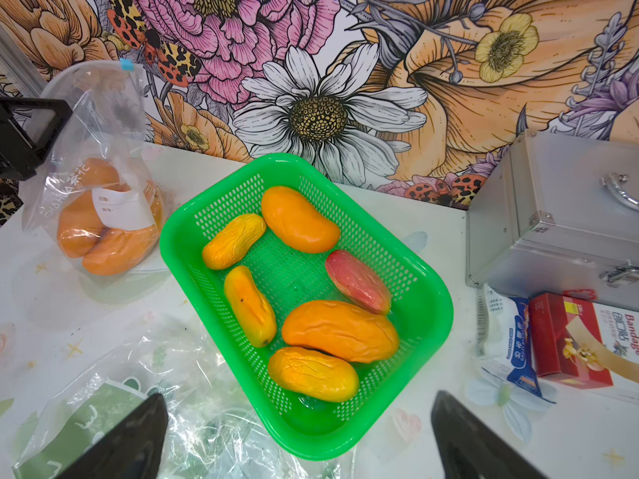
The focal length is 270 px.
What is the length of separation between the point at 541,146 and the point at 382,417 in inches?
15.64

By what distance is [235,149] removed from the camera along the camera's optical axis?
583 millimetres

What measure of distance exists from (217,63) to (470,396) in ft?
1.976

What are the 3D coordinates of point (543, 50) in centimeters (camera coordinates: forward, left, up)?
(33.8, -25.4, 20.1)

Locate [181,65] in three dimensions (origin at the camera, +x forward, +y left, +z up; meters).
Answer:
(0.457, 0.239, 0.280)

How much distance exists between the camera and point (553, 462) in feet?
1.127

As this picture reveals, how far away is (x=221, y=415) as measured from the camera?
1.147ft

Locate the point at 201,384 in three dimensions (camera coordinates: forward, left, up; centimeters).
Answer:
(36.7, 17.1, -19.6)

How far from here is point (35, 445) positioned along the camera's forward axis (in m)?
0.319

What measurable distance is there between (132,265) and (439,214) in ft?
1.853

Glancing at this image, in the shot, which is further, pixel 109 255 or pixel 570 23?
pixel 109 255

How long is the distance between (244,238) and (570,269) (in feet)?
1.490

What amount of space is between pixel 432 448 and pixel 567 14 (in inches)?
18.88

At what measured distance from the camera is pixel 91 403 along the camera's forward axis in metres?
0.347

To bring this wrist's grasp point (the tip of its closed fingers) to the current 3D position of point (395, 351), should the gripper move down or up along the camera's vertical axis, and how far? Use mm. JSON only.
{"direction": "down", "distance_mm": 80}

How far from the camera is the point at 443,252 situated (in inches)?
19.18

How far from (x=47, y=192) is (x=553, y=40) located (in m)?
0.602

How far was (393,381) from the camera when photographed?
0.958 ft

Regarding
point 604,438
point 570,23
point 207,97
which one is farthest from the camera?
point 207,97

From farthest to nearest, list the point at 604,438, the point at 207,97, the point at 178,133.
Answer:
1. the point at 178,133
2. the point at 207,97
3. the point at 604,438

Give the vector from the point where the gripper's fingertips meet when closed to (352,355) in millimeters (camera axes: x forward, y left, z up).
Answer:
(251, -47, -85)

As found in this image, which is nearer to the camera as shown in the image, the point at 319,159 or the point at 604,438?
the point at 604,438

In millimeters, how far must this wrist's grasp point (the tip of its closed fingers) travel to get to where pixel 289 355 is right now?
263

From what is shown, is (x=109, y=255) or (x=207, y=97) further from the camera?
(x=207, y=97)

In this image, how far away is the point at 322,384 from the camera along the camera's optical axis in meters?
0.323

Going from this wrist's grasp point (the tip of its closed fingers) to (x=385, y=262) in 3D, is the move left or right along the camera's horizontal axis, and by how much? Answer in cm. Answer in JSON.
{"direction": "right", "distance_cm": 10.1}

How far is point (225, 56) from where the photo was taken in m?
0.428
